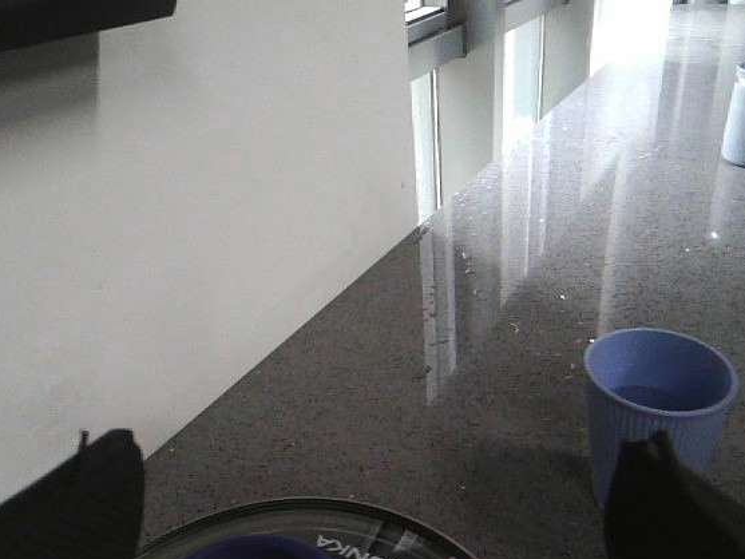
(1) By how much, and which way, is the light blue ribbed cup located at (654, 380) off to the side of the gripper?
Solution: 0.180 m right
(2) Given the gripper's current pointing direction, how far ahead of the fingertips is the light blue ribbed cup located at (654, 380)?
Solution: 0.279 m
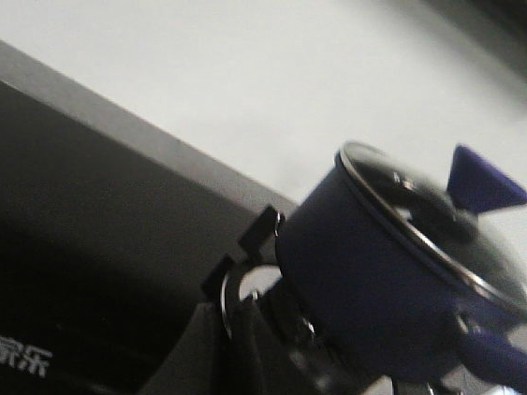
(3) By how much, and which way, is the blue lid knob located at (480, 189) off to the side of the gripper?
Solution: 0.152 m right
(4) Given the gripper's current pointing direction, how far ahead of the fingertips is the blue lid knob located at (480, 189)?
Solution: 0.161 m
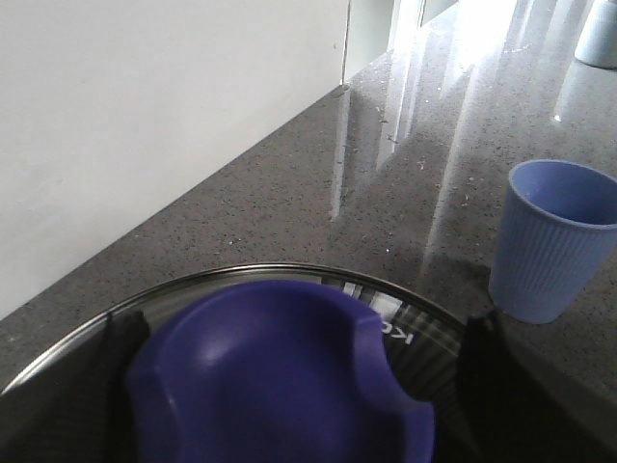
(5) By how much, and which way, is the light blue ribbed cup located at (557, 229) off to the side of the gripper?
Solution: 0.160 m right
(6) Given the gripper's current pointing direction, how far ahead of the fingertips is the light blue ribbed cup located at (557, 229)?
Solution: 0.181 m
